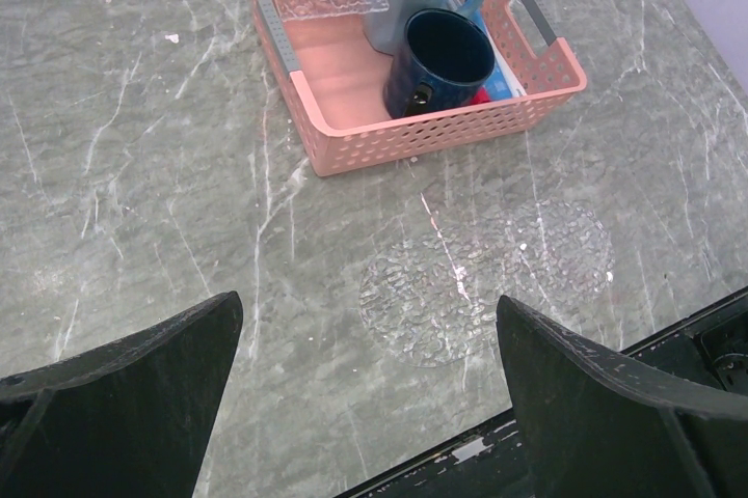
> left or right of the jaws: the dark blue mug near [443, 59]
Right
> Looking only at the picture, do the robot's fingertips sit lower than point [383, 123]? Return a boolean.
True
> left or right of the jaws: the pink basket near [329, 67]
Left
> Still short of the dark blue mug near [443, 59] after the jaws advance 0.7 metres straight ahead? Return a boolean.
False
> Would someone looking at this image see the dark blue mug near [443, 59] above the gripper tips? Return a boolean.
True
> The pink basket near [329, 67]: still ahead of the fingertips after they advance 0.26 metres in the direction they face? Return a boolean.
True
